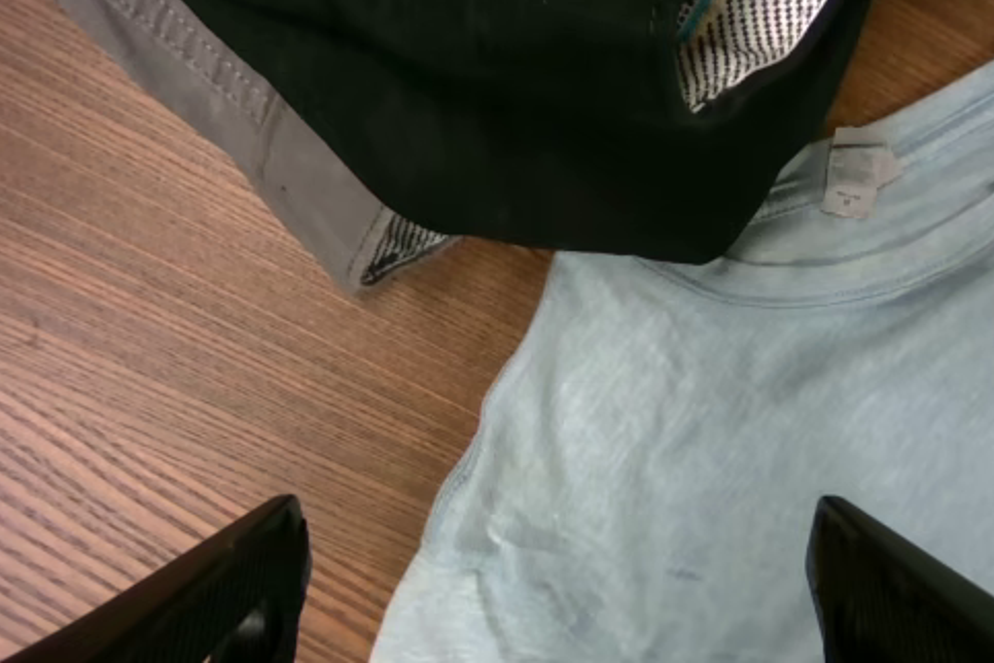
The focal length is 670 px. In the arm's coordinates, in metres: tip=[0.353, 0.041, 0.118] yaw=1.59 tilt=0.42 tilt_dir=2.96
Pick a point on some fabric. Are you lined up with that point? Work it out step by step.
Fabric: pixel (941, 361)
Where the gripper would land: (527, 377)
Gap right in the image ≈ 0.149 m
Gap up in the image ≈ 0.004 m
Image right, in the arm's axes = (cos(yaw), sin(yaw)) = (cos(1.59), sin(1.59)) = (-0.019, 1.000)
Image up, in the arm's axes = (-sin(yaw), cos(yaw)) = (-1.000, -0.019)
Move = gap right × image right + gap up × image up = 0.149 × (-0.019, 1.000) + 0.004 × (-1.000, -0.019) = (-0.007, 0.149) m
Goal = tip + move = (0.353, 0.041) + (-0.007, 0.149) = (0.346, 0.190) m
Distance to move = √((-0.007)² + 0.149²) = 0.149 m
Lined up (within 0.02 m)? 0.149 ≥ 0.02, so no
